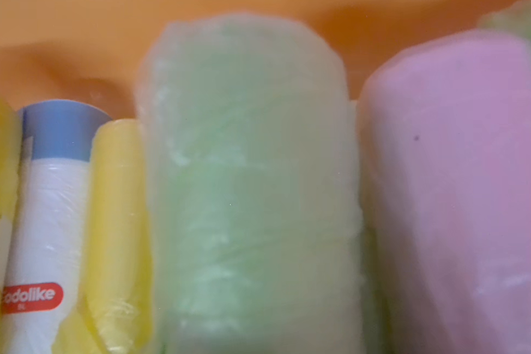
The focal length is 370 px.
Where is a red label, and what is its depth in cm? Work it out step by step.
Pixel: (32, 298)
Edges: (2, 300), (62, 295)
Apparent span = √((62 - 2)² + (300 - 295)²) = 60 px
Actual span ≈ 2.4 cm
Distance = focal length × actual span / apparent span = 370 × 2.4 / 60 = 14.8 cm
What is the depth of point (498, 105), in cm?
8.4
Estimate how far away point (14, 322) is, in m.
0.14
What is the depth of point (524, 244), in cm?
7.6
